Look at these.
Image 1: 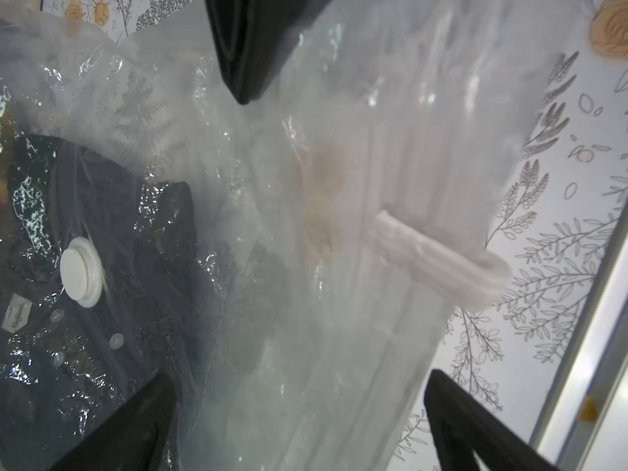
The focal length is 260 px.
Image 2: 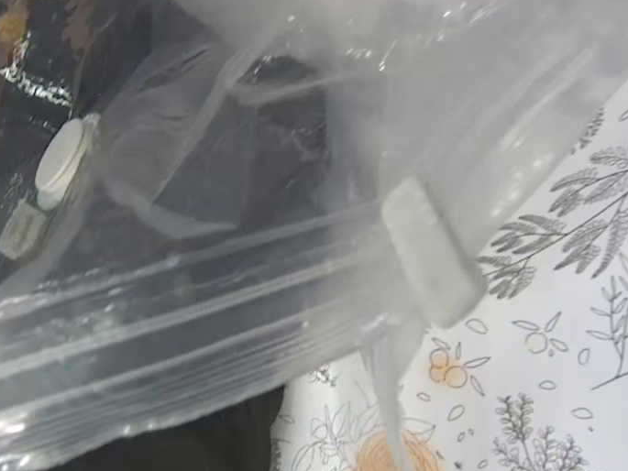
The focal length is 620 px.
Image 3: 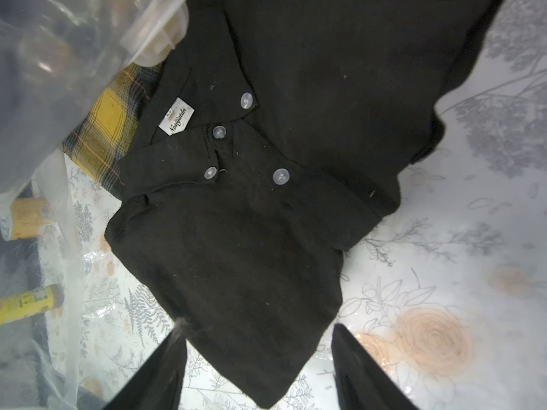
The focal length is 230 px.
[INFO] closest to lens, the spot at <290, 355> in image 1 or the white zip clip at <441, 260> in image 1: The white zip clip at <441, 260> in image 1.
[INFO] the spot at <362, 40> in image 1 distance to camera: 16 cm.
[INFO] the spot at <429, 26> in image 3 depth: 14 cm.
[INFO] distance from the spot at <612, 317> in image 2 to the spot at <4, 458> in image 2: 22 cm.
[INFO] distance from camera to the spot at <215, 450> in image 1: 20 cm.
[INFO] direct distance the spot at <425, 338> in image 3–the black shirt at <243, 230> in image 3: 13 cm.
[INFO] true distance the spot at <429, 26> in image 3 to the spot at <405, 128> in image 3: 5 cm.
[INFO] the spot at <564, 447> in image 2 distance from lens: 26 cm.
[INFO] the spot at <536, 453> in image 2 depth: 26 cm.
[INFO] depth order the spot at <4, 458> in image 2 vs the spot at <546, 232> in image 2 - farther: The spot at <546, 232> in image 2.
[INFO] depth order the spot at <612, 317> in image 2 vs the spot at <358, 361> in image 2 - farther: The spot at <358, 361> in image 2.
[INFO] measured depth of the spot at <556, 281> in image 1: 14 cm.
